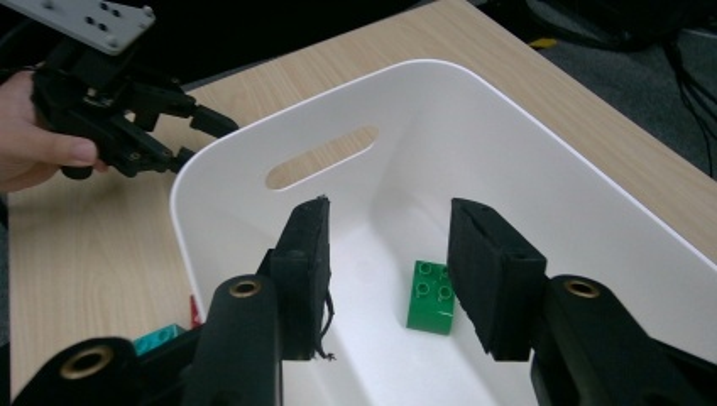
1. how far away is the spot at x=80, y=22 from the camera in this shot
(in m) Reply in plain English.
Roughly 0.230 m.
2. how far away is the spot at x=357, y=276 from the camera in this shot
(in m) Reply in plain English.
Roughly 0.300 m.
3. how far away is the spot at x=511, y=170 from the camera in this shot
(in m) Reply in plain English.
Roughly 0.219 m.
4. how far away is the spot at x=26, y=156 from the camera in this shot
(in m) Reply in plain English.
Roughly 0.253 m.
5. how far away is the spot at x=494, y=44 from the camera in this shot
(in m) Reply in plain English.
Roughly 0.464 m.
